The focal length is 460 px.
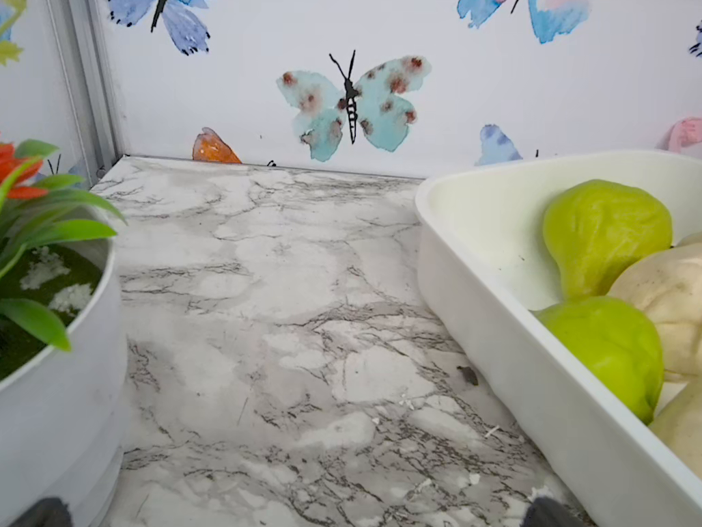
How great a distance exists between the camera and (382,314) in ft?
1.030

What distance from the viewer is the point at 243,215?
1.284 feet

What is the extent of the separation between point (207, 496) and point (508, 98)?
1.394 ft

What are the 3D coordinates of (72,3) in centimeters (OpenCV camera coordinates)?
(-27.0, -23.5, 40.8)

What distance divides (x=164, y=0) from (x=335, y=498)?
1.400 ft

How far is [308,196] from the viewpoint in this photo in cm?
42.8

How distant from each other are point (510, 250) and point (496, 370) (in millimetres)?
136

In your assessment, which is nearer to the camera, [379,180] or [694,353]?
[694,353]

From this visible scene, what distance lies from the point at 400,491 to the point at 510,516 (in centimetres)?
4.9

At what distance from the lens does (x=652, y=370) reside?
22.0 cm

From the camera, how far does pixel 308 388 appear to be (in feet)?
0.853

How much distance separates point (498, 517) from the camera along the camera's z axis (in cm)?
21.9

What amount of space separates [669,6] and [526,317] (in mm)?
370

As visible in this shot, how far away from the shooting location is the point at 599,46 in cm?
44.9

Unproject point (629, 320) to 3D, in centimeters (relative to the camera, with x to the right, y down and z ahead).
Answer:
(12.5, 2.4, 23.0)

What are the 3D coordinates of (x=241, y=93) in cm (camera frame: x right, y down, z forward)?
(-11.5, -16.5, 46.3)

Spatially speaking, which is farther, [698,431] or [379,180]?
[379,180]

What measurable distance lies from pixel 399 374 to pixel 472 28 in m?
0.320

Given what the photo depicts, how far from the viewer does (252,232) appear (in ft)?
1.224

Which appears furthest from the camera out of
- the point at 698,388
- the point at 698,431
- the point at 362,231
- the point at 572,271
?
the point at 362,231

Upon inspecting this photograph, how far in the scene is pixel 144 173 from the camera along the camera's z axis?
1.427ft

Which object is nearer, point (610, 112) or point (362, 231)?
point (362, 231)

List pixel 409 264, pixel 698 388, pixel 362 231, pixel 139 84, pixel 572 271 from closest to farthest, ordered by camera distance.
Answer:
1. pixel 698 388
2. pixel 572 271
3. pixel 409 264
4. pixel 362 231
5. pixel 139 84
